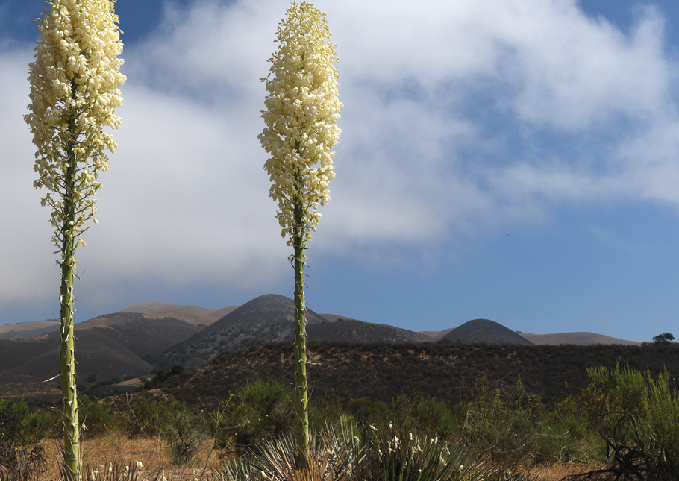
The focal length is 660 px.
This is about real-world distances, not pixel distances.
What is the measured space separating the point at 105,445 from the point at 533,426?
26.2 ft

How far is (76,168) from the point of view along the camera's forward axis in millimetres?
4756

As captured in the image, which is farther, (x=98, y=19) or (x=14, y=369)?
(x=14, y=369)

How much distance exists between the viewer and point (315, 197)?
6.33 meters

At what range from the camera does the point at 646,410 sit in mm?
8478

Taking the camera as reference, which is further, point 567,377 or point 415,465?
point 567,377

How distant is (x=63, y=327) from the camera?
14.8 ft

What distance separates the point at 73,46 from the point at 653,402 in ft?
25.7

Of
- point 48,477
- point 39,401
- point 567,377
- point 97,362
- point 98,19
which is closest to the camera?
point 98,19

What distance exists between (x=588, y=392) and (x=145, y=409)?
32.9ft

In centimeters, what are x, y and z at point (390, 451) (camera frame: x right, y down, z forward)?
(44, 186, 568)

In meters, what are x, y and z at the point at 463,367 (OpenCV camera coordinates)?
(5.89, 6.14, 31.68)

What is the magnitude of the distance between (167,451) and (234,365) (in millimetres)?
21747

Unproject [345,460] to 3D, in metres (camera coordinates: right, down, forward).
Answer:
(0.05, 2.03, 5.89)

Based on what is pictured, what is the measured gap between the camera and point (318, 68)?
252 inches

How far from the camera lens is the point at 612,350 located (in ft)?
113

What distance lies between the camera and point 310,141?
6.27 metres

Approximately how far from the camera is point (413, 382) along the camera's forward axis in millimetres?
29695

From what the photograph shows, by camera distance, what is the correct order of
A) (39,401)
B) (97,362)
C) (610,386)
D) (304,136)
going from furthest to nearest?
(97,362)
(39,401)
(610,386)
(304,136)

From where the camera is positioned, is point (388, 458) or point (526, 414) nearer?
point (388, 458)

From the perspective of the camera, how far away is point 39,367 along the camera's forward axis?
6408cm

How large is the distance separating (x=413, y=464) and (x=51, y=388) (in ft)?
137

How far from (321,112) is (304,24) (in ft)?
2.86
